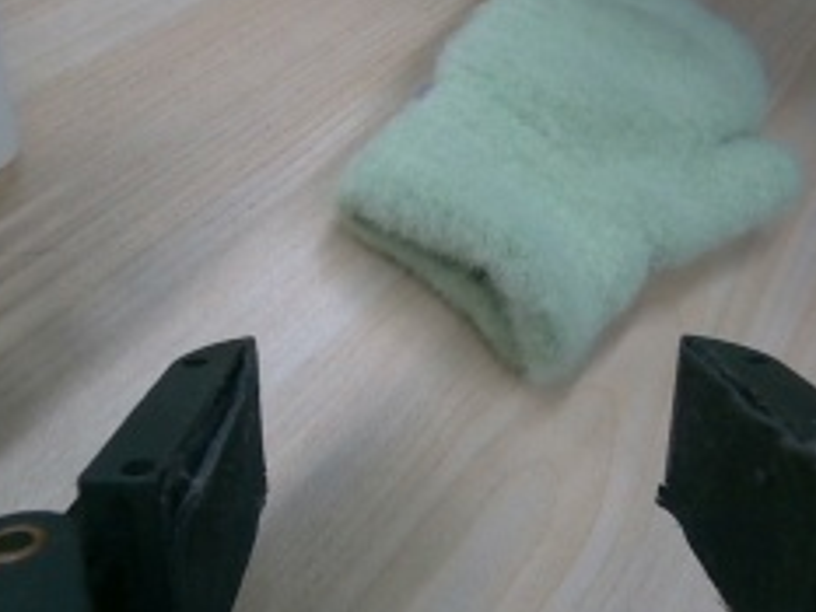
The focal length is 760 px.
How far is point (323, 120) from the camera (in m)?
0.170
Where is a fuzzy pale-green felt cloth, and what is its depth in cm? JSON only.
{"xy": [576, 162], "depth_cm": 16.1}
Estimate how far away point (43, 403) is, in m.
0.127
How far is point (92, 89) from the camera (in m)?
0.158
